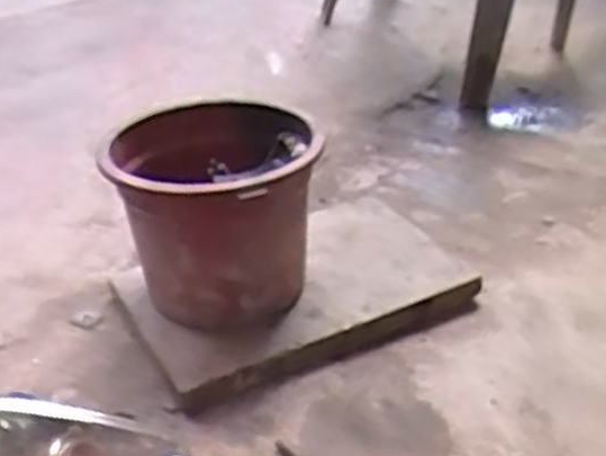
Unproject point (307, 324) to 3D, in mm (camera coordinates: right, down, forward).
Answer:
(5, 116, 1051)

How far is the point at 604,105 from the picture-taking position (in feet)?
6.028

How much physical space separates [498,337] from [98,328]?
511mm

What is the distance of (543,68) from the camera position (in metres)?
1.986

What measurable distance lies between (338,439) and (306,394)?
74 millimetres

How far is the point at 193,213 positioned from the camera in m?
0.981

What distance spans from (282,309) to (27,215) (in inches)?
17.57

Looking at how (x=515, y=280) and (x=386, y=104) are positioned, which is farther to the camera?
(x=386, y=104)

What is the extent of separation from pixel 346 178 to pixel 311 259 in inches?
11.89

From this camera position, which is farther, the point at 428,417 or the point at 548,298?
the point at 548,298

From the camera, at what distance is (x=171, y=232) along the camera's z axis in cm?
99.2

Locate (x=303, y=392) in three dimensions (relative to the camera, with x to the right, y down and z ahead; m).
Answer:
(0.000, 0.190, 1.014)

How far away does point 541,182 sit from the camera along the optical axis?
4.741 ft

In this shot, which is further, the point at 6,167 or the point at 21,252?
the point at 6,167

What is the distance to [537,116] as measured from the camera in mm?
1773

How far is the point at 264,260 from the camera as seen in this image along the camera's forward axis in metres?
1.034

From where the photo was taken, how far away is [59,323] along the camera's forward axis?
1135 millimetres

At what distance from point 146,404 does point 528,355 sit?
459 millimetres

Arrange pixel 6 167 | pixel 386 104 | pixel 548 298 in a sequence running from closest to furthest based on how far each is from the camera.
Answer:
1. pixel 548 298
2. pixel 6 167
3. pixel 386 104

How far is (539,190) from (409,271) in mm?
407

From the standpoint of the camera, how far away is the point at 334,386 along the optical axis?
1.017 meters

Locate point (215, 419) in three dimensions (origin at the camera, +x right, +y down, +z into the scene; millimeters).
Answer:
(-98, 214, 982)

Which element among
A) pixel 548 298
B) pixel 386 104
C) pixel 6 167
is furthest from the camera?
pixel 386 104
